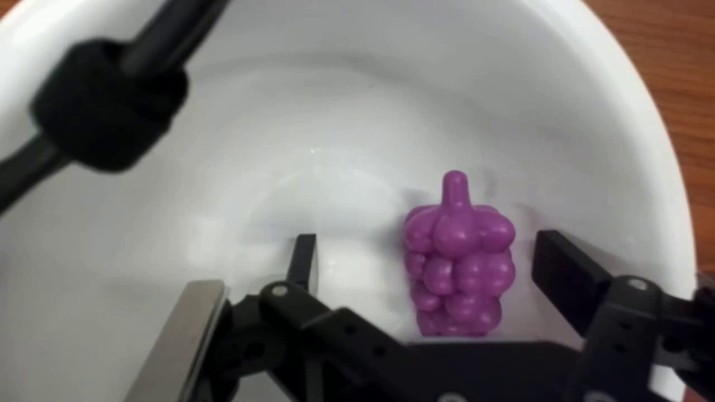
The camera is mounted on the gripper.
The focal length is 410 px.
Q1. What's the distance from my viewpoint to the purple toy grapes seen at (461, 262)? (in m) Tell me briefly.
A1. The depth of the purple toy grapes seen at (461, 262) is 0.148 m.

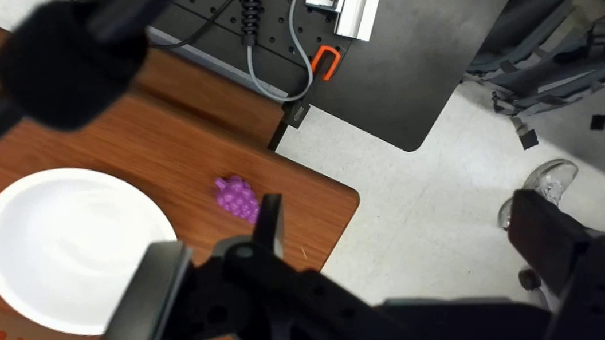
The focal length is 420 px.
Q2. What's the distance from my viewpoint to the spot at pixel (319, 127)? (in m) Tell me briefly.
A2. The depth of the spot at pixel (319, 127) is 1.283 m.

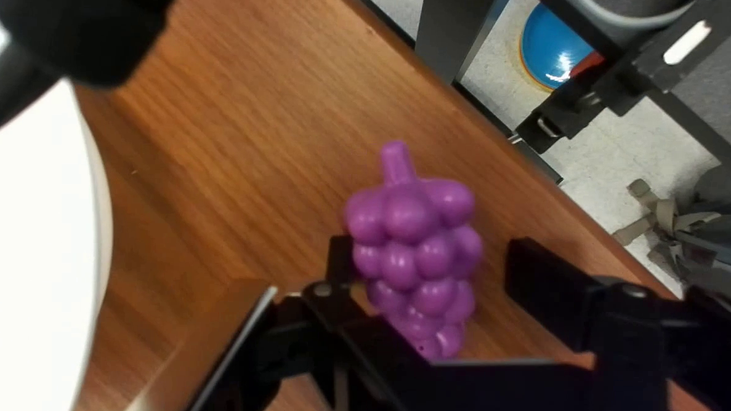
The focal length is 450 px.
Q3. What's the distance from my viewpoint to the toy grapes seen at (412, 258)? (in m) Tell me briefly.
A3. The depth of the toy grapes seen at (412, 258) is 0.141 m.

